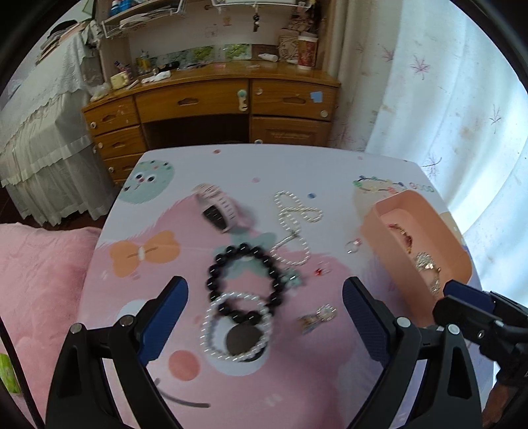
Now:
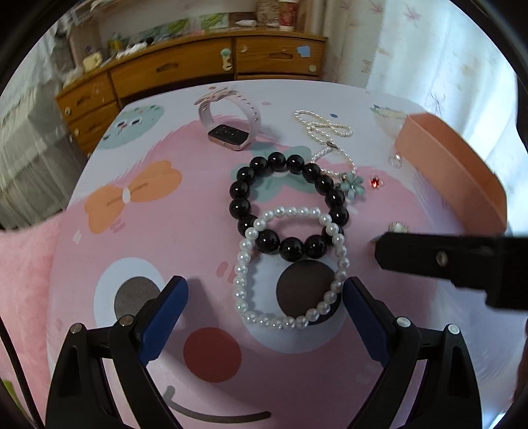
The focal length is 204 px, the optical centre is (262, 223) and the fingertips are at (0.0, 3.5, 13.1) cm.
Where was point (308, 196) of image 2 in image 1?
[261, 279]
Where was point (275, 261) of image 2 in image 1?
[228, 320]
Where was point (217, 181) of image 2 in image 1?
[202, 259]
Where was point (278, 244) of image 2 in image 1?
[229, 312]
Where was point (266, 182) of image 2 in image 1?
[235, 264]
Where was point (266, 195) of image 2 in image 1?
[233, 274]
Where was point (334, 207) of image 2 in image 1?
[275, 292]
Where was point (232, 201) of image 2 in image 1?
[208, 279]
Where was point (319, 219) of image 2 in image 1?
[256, 303]
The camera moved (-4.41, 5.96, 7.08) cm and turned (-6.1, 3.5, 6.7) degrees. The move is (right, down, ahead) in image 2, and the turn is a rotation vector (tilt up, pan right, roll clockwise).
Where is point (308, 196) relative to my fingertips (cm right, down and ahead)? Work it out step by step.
Match in image 1: (261, 279)
Lens distortion: small
Corrected for the turn = (261, 279) rotated by (6.1, -3.5, -6.7) degrees = (254, 257)
Disparity in y = 257 − 196 = 61 px
Pixels from centre = 257 − 223 = 34 px
Depth = (focal length × move down − pixels from centre × move ahead) ÷ disparity = (204 × 5.96 − 34 × 7.08) ÷ 61 = (1215.84 − 240.72) ÷ 61 = 975.12 ÷ 61 = 16.0 cm
Right of the camera = (x − centre x) × depth ÷ focal length = (308 − 262) × 16.0 ÷ 204 = 3.6 cm
Down from the camera = (y − centre y) × depth ÷ focal length = (196 − 223) × 16.0 ÷ 204 = -2.1 cm
From the fingertips = (right, down, depth) − fingertips = (3.6, -2.1, 16.0) − (0.0, 3.5, 13.1) = (3.6, -5.6, 2.9) cm
If I closed now, would that point be between the fingertips? no
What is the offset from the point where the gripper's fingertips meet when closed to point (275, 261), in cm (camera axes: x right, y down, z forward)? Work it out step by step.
Match in image 1: (228, 320)
Lens distortion: too large to triangulate
Depth ≈ 12.6 cm
Right of the camera = (x − centre x) × depth ÷ focal length = (275 − 262) × 12.6 ÷ 204 = 0.8 cm
Down from the camera = (y − centre y) × depth ÷ focal length = (261 − 223) × 12.6 ÷ 204 = 2.3 cm
From the fingertips = (right, down, depth) − fingertips = (0.8, 2.3, 12.6) − (0.0, 3.5, 13.1) = (0.8, -1.2, -0.5) cm
If I closed now, would that point be between the fingertips? maybe
